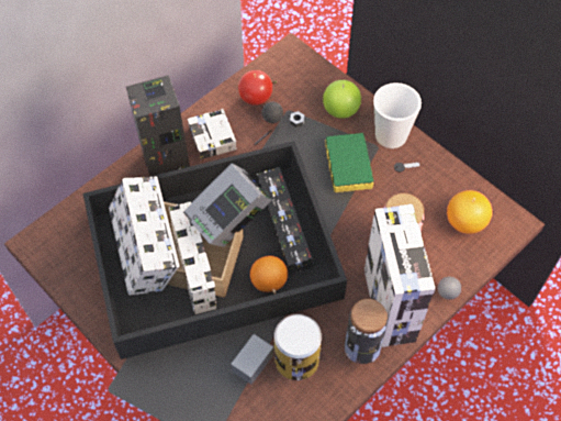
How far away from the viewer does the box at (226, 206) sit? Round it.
1.4 m
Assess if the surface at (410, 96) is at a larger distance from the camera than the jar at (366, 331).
Yep
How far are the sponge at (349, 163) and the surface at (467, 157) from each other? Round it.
0.5 m
